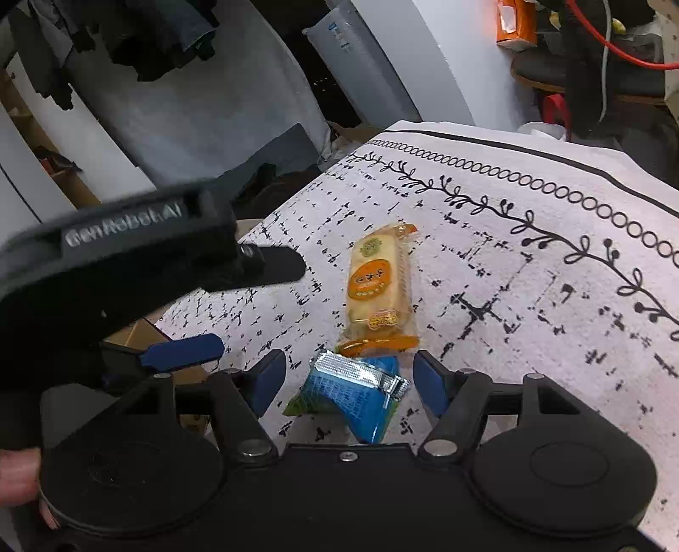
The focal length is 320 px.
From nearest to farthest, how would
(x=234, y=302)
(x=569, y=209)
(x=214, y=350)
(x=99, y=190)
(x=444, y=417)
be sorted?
(x=444, y=417), (x=569, y=209), (x=214, y=350), (x=234, y=302), (x=99, y=190)

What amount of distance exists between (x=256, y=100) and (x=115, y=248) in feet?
5.87

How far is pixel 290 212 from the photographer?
1.160 feet

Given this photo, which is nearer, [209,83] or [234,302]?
[234,302]

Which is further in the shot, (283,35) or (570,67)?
(283,35)

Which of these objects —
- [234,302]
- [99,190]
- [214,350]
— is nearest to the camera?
[214,350]

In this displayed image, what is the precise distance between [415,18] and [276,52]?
127.3cm

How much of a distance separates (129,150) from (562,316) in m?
1.93

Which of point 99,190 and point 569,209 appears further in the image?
point 99,190

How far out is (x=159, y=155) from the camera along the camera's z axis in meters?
1.42

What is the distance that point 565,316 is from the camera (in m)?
0.12

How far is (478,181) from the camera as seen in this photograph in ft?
0.68

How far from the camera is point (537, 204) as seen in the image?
0.525ft

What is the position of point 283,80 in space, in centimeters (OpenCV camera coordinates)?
(-36.6, -110.4, 148.6)

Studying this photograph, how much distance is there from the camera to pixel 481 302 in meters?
0.15

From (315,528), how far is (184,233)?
0.234 feet

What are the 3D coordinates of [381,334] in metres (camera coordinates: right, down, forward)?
(0.017, 0.029, 0.159)

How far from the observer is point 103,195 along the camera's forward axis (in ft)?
4.25

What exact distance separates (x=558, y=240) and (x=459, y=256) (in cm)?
6.2

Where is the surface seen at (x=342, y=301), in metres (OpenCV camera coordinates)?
(-0.005, 0.016, 0.219)

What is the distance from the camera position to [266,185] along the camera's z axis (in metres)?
1.48

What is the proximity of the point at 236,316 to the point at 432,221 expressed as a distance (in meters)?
0.20

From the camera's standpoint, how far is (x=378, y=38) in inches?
24.87
